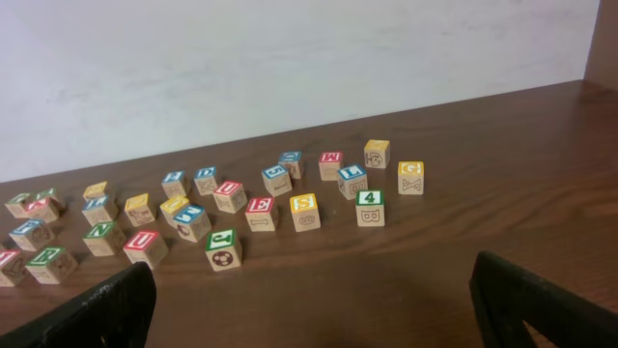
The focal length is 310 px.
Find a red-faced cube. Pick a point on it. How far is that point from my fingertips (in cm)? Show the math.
Where the fingertips would meet: pixel (305, 287), depth: about 9.5 cm
Red-faced cube: pixel (263, 214), depth: about 36.3 cm
Ahead = object depth - fingertip depth = 36.3 - 9.5 = 26.8 cm
Right of the fingertips: about -4.9 cm
Down from the fingertips: about 1.3 cm
Total distance = sqrt(ahead^2 + right^2 + down^2) = sqrt(26.8^2 + (-4.9)^2 + 1.3^2) = 27.3 cm
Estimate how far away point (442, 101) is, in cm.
60.8
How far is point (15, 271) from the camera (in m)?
0.368
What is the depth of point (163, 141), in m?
0.623
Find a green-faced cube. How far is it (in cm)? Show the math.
Location: (224, 247)
Edge pixels: (220, 231), (227, 268)
Size in pixels = sqrt((227 - 220)^2 + (268 - 231)^2) = 38 px
True size: about 4.1 cm
Depth = focal length * true size / size in pixels = 310 * 4.1 / 38 = 33.4 cm
